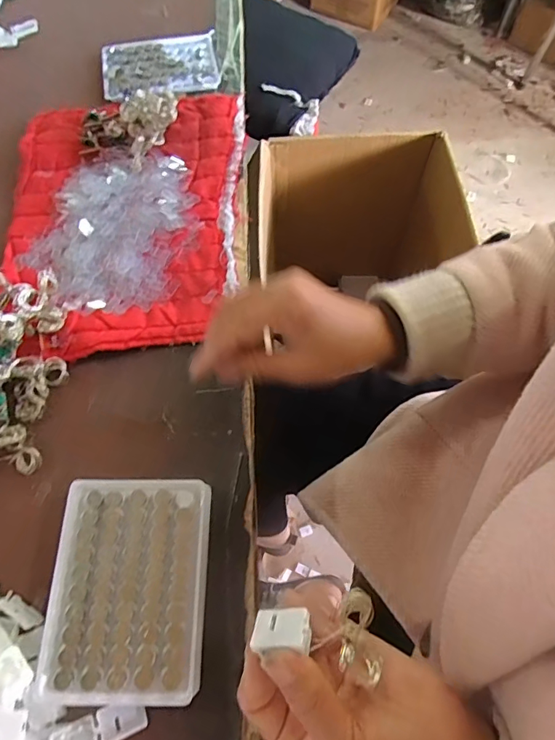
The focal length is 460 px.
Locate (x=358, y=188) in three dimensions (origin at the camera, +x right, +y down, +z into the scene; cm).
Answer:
(16.6, -37.4, 94.9)

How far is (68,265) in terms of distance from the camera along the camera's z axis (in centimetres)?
41.8

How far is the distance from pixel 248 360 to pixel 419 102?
1598 mm

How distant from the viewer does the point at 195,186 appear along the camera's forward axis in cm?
46.0

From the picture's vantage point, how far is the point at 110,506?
0.319m

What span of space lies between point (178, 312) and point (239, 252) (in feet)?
0.283

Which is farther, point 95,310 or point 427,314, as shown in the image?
point 95,310

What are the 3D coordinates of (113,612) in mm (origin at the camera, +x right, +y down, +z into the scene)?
(-104, 154, 294)

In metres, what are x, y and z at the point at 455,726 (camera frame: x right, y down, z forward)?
(0.086, 0.173, 0.224)

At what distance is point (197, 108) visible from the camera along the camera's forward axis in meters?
0.505

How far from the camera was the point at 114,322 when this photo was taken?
0.396 metres

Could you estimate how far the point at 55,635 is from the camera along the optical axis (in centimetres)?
28.6

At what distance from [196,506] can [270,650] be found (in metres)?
0.122

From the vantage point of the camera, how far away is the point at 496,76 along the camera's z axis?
1611 mm

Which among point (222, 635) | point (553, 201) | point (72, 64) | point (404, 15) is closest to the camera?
point (222, 635)

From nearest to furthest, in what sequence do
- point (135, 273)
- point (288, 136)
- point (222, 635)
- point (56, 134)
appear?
point (222, 635) → point (135, 273) → point (56, 134) → point (288, 136)

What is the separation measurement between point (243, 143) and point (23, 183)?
22.8 cm

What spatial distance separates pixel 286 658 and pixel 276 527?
58.0 cm

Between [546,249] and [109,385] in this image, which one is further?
[109,385]

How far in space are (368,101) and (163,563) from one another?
166.9 cm

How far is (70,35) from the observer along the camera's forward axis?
588mm

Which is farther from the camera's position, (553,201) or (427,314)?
(553,201)

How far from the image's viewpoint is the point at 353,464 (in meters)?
0.419
